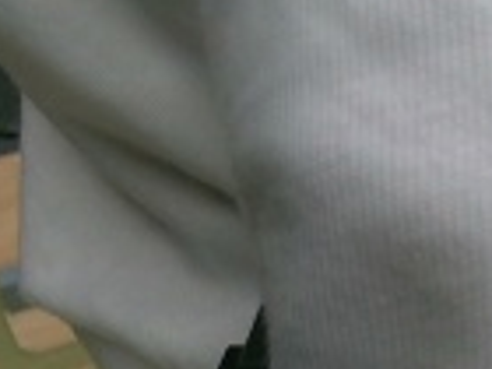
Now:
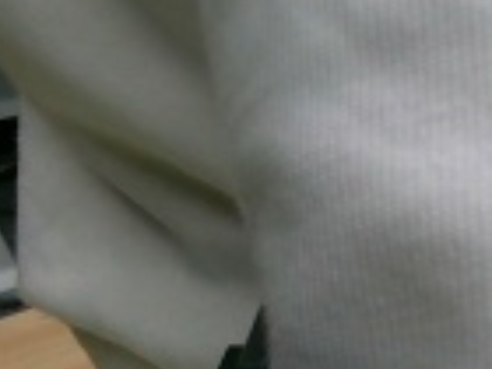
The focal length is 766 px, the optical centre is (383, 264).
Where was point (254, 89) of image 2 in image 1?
moved
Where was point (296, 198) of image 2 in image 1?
moved
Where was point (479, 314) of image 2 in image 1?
moved
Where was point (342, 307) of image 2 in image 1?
moved
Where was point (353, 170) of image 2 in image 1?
moved
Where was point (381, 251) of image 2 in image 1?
moved
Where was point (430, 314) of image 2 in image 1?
moved
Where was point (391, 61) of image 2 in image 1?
moved
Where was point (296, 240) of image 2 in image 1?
moved
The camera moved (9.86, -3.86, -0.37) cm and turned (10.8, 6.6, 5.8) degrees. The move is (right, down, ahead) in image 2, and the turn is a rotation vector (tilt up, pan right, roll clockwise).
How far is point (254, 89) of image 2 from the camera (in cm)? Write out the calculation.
In image 1: it moved, so can't triangulate
Estimated depth ≈ 6.6 cm
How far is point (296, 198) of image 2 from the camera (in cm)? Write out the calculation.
In image 1: it moved, so can't triangulate
Estimated depth ≈ 6.2 cm
